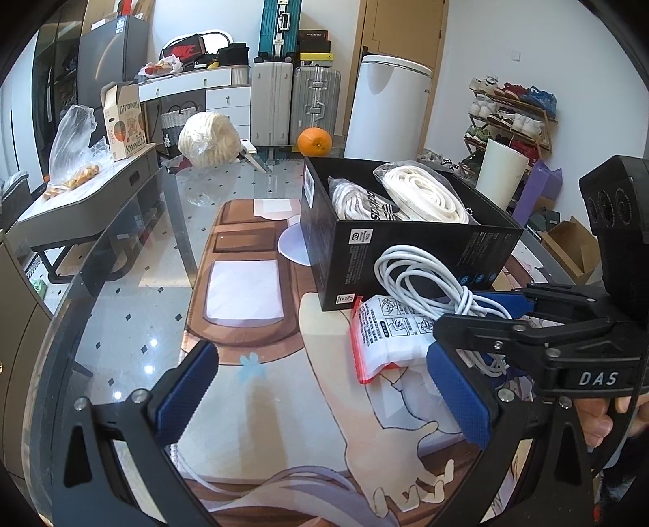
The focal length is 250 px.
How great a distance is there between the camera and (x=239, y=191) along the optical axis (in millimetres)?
315

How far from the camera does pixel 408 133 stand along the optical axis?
378 mm

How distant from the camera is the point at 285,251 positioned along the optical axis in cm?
22.3

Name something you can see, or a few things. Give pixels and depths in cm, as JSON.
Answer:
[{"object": "round orange fruit", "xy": [314, 142], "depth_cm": 40.6}, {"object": "printed desk mat", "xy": [283, 389], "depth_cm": 13.1}]

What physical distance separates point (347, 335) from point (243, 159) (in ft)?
1.30

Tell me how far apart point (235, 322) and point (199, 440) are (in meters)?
0.08

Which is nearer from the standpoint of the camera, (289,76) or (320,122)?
(289,76)

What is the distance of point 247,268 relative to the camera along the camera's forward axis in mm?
202

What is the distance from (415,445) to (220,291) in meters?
0.17

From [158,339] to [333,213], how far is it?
0.15 m

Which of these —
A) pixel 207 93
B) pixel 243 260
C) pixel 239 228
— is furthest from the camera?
pixel 207 93

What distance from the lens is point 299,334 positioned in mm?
161

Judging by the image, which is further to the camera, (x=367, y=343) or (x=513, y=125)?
(x=513, y=125)

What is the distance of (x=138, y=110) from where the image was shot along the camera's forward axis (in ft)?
2.32

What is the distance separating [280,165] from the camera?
16.03 inches

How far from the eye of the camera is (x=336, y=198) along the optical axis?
184mm

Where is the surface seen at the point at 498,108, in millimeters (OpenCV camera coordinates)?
(1220, -1128, 1135)

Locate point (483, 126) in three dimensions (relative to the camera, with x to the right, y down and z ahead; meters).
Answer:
(1.218, -1.092, 1.375)
